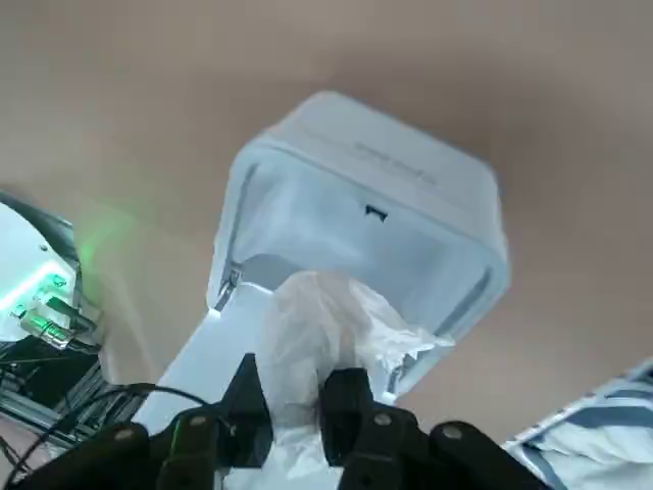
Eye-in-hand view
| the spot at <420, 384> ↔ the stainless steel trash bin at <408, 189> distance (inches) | 12.3 |
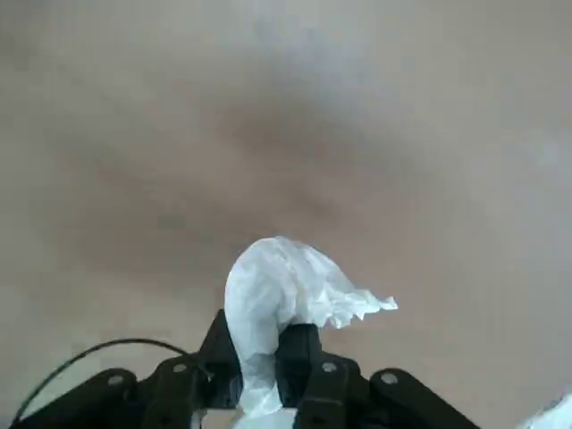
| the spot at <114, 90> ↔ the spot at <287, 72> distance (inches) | 5.7 |
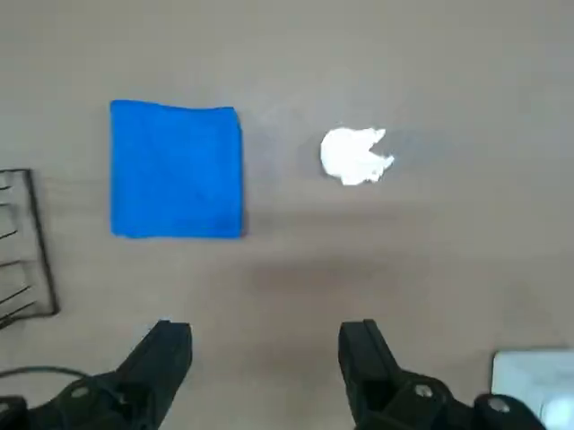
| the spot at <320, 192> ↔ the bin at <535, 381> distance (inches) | 15.7 |
